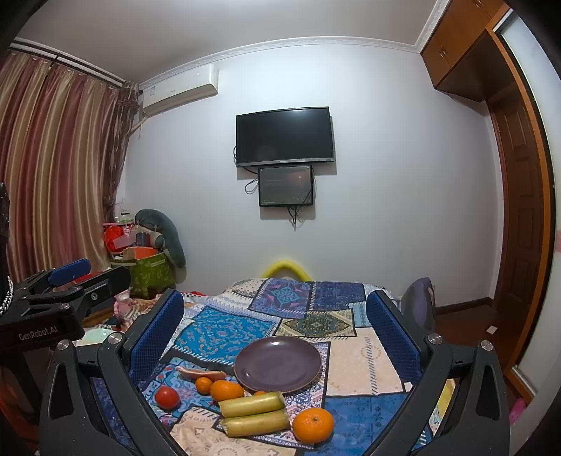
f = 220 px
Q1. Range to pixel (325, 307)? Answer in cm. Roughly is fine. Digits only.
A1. 74

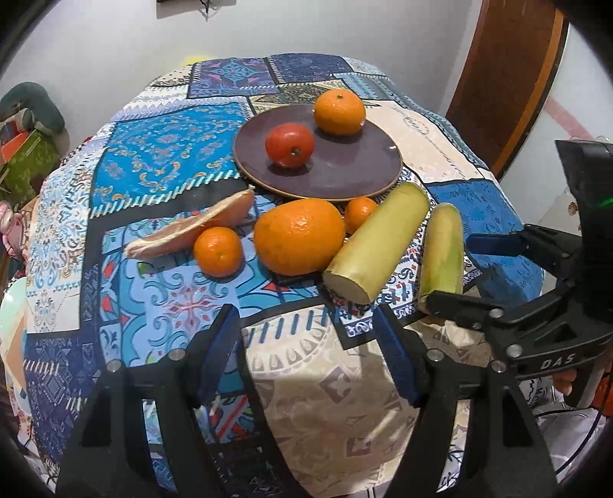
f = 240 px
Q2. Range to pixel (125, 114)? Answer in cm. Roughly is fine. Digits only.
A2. 30

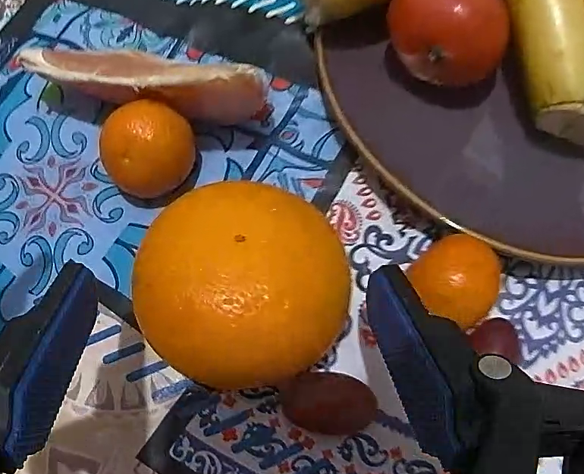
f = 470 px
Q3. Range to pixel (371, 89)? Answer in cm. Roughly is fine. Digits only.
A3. 18

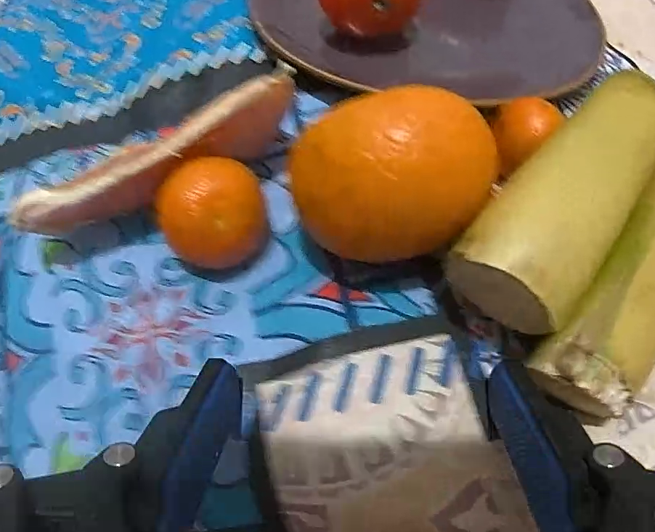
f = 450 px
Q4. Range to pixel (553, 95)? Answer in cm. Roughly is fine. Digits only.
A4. 16

